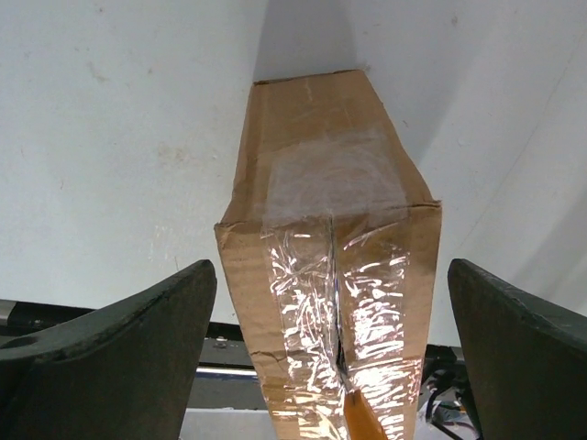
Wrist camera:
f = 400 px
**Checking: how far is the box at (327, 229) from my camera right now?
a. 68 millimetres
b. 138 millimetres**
b

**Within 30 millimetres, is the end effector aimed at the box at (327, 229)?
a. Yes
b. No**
a

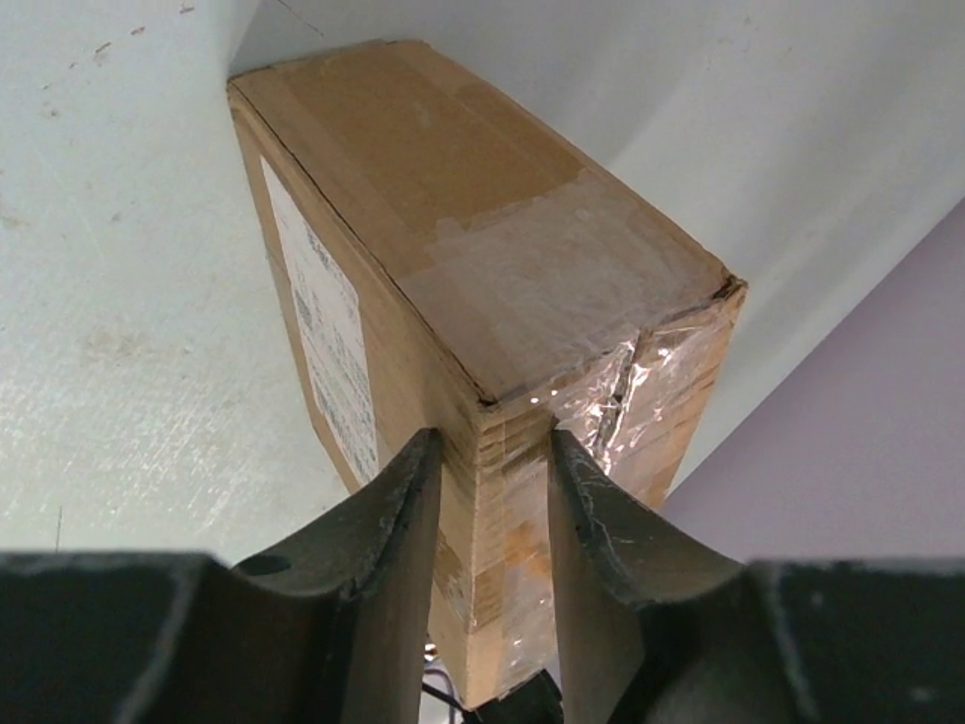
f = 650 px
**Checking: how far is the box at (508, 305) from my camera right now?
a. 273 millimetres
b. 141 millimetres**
b

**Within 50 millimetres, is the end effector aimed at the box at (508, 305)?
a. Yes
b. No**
a

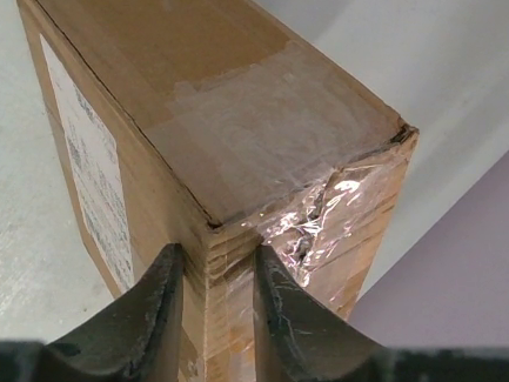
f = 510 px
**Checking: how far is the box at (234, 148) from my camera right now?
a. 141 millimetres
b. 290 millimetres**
a

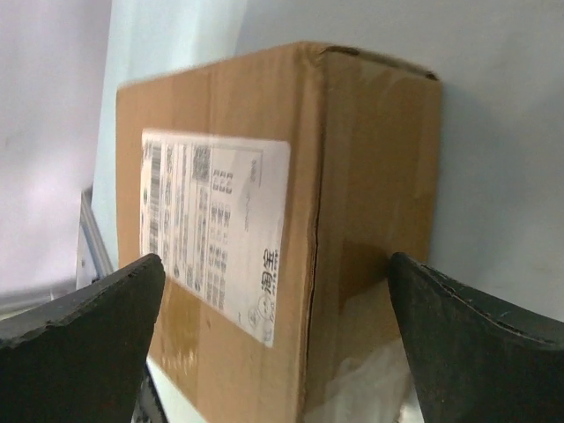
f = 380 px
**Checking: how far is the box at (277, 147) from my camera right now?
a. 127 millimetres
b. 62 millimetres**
a

